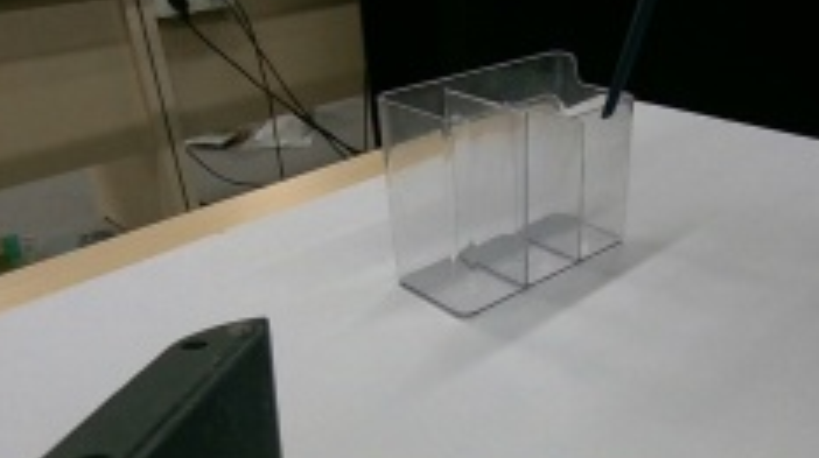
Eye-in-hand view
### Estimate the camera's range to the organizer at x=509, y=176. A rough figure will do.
About 35 cm from the camera.

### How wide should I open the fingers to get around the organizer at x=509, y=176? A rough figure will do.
Maybe 14 cm.

